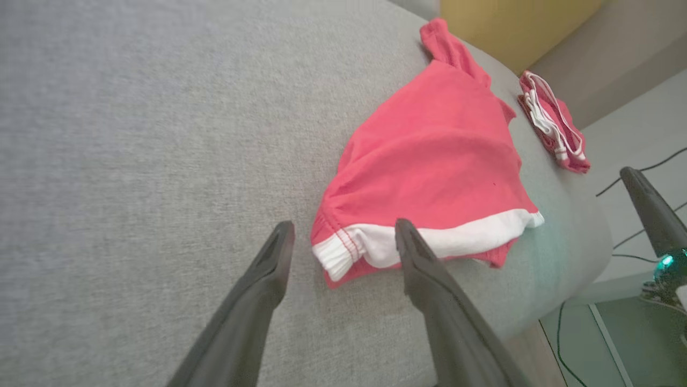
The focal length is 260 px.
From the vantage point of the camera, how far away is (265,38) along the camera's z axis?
200mm

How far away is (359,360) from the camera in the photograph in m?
0.157

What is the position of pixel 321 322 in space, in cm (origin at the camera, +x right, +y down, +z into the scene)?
(-1.2, 6.7, 14.9)

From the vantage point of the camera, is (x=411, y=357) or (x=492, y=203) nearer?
(x=411, y=357)

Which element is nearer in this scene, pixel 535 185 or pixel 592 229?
pixel 535 185

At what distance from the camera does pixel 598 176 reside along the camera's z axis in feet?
2.833

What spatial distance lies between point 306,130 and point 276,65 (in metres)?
0.058

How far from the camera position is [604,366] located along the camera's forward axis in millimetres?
731

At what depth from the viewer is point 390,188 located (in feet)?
0.535

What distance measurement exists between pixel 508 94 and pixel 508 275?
1.108 ft

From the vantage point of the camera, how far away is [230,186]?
14.5cm

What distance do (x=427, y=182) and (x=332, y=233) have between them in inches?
3.69

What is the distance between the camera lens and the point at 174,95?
0.483 ft

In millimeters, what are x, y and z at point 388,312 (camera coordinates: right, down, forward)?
(30, 71, 174)

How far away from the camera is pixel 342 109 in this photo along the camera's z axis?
207mm

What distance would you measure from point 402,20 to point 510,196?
27.7 cm

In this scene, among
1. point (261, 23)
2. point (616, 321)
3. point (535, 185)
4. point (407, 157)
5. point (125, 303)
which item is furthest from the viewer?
point (616, 321)
